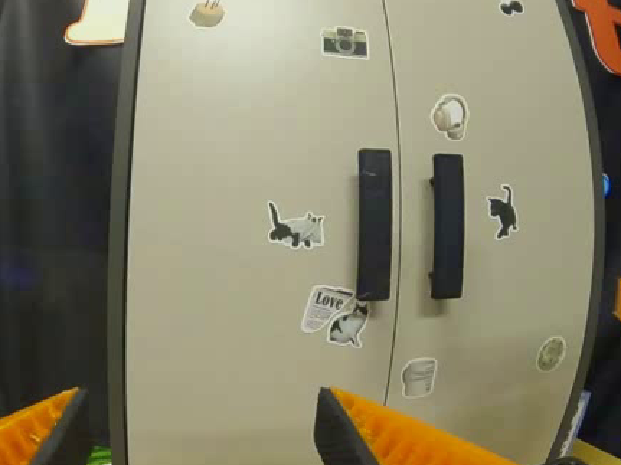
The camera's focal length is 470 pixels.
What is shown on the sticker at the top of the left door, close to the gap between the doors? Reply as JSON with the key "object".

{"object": "camera"}

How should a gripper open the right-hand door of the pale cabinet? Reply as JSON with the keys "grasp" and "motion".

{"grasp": "close the fingers around the upright bar on that door", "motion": "pull gently and steadily away from the cabinet, letting the door swing"}

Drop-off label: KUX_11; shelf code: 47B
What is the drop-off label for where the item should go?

KUX_11

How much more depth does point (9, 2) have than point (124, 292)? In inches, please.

12.6 in.

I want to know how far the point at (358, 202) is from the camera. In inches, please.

15.0 in.

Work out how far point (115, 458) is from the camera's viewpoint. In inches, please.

15.0 in.

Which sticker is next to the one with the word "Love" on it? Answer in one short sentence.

A sticker of a black and white cat is next to it.

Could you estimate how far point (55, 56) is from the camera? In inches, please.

28.6 in.

